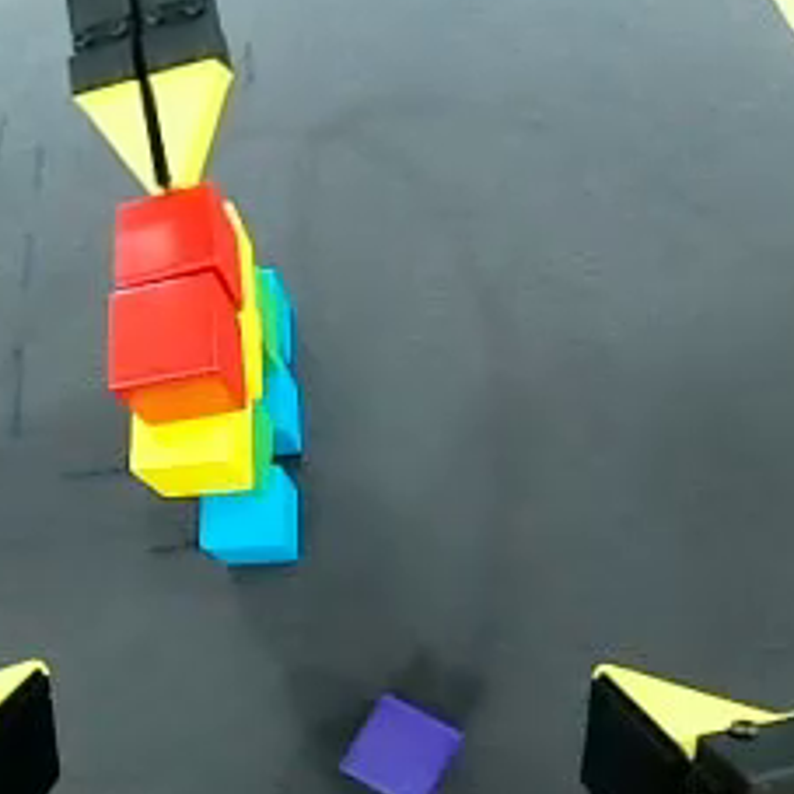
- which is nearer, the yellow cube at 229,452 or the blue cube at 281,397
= yellow cube
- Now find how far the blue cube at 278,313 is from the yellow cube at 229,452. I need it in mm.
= 102
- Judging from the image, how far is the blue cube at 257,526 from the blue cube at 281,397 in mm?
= 51
